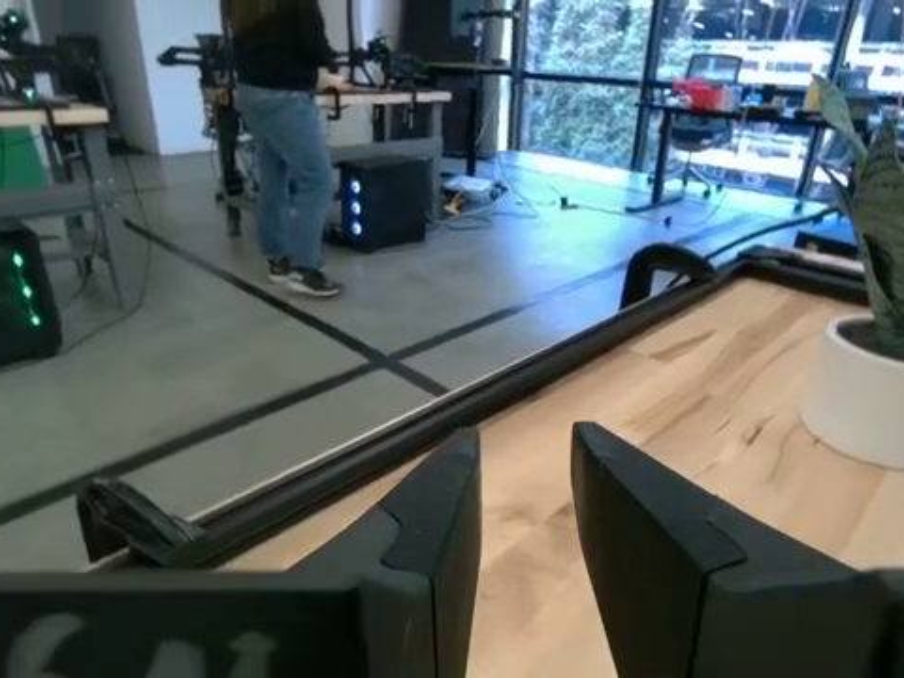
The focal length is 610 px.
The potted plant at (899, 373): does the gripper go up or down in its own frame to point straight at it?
Down.
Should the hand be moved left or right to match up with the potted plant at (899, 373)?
Right.
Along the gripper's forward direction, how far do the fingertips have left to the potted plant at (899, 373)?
26.0 cm.
